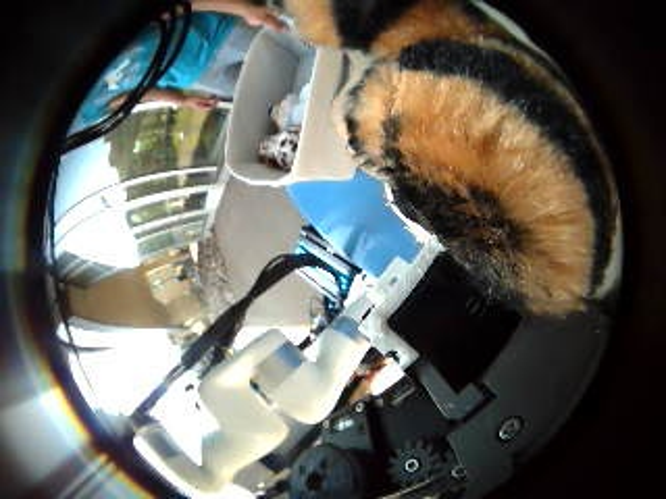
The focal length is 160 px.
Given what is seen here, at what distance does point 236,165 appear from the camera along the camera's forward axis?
0.31 meters

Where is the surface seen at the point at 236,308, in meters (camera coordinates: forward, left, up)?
(0.216, 0.149, -0.099)

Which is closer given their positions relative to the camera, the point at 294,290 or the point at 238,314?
the point at 238,314

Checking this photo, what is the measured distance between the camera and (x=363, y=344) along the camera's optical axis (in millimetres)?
282

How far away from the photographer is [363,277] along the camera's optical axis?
1.338 ft

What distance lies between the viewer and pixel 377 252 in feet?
1.06

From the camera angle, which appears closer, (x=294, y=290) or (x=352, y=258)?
(x=352, y=258)

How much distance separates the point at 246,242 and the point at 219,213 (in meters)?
1.34

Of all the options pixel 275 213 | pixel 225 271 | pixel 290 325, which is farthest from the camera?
pixel 225 271

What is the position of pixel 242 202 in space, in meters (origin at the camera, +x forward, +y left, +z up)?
(2.215, 1.368, 0.664)

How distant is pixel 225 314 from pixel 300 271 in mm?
364

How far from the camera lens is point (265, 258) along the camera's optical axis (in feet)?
7.28

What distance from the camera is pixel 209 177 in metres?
2.15

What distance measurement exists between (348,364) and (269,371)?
0.456 ft

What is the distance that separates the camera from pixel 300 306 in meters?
2.04

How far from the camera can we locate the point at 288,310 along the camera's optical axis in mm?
2283

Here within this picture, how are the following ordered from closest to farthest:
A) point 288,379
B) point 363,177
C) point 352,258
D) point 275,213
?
point 288,379 → point 363,177 → point 352,258 → point 275,213

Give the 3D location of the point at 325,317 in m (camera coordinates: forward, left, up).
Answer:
(0.628, 0.022, -0.298)

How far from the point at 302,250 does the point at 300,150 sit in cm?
37.9

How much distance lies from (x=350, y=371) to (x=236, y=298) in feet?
15.79

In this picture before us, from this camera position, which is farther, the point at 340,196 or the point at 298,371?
the point at 340,196

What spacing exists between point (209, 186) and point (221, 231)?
1.27 meters

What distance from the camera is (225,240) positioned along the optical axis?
3131mm
